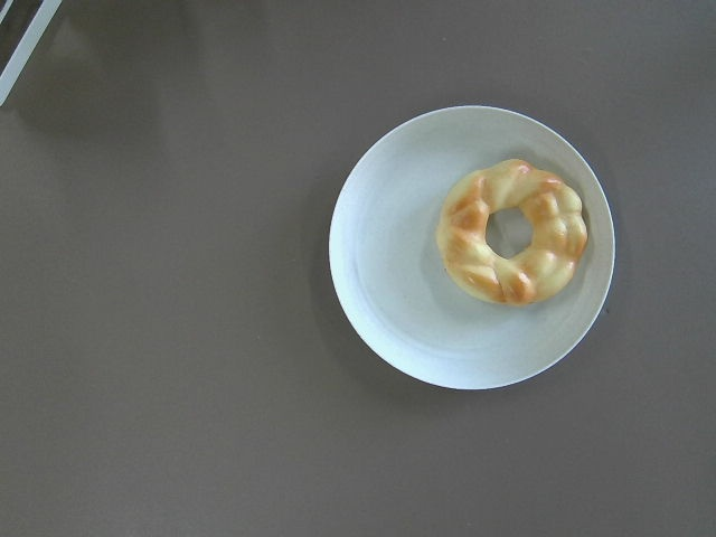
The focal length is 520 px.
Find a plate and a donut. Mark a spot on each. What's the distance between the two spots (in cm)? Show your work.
Plate: at (445, 338), depth ~ 38.5 cm
Donut: at (526, 279), depth ~ 36.5 cm
Difference across the image ~ 6.9 cm
Depth difference = 38.5 - 36.5 = 2.0 cm
Distance = sqrt(difference across the image**2 + depth difference**2) = sqrt(6.9**2 + 2.0**2) = 7.2 cm
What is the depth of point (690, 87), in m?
0.384
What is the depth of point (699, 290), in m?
0.381
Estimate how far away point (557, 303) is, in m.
0.381
